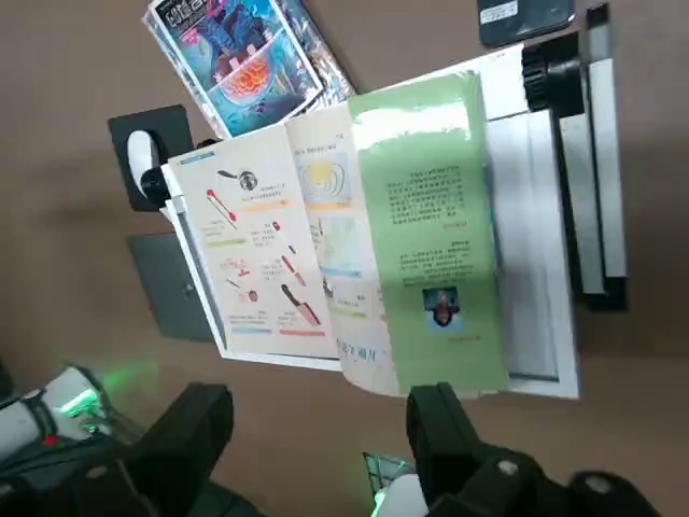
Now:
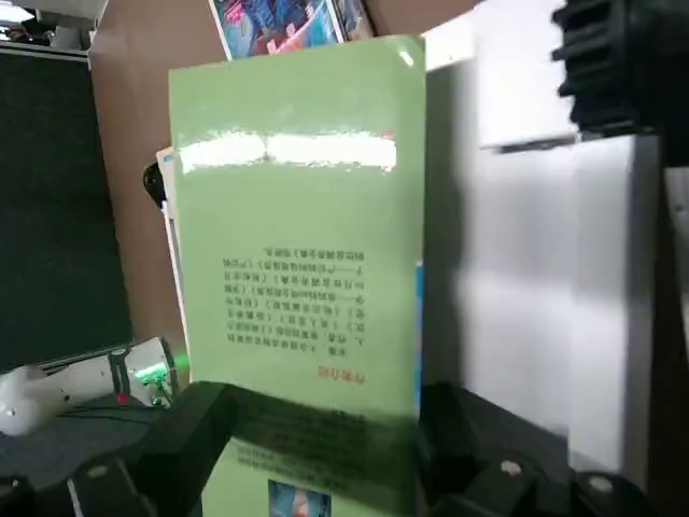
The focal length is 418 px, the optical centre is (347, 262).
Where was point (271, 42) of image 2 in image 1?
[234, 59]
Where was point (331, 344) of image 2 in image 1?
[447, 211]
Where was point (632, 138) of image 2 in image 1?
[549, 110]
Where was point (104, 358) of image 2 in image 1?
[16, 405]
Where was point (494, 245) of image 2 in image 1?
[493, 161]
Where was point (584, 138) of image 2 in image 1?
[530, 111]
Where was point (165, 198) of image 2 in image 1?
[169, 198]
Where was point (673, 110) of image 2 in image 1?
[561, 101]
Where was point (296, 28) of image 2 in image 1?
[256, 48]
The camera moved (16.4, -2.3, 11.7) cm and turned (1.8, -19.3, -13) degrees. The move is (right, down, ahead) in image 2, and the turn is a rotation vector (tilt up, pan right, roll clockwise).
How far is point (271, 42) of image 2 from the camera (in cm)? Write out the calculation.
In image 1: (234, 59)
Lens distortion: small
Without the rotation = (234, 59) rotated by (-1.8, 19.3, 13) degrees = (422, 74)
Shift in x = 422 − 271 = 151 px
Pixels from centre = 422 − 347 = 75 px
Depth = (focal length × move right − pixels from centre × move ahead) ÷ shift = (418 × 16.4 − 75 × 11.7) ÷ 151 = (6855.2 − 877.5) ÷ 151 = 5977.7 ÷ 151 = 39.6 cm
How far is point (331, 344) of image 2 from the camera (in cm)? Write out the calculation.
In image 1: (447, 211)
Lens distortion: small
Without the rotation = (447, 211) rotated by (-1.8, 19.3, 13) degrees = (624, 262)
Shift in x = 624 − 331 = 293 px
Pixels from centre = 624 − 347 = 277 px
Depth = (focal length × move right − pixels from centre × move ahead) ÷ shift = (418 × 16.4 − 277 × 11.7) ÷ 293 = (6855.2 − 3240.9) ÷ 293 = 3614.3 ÷ 293 = 12.3 cm
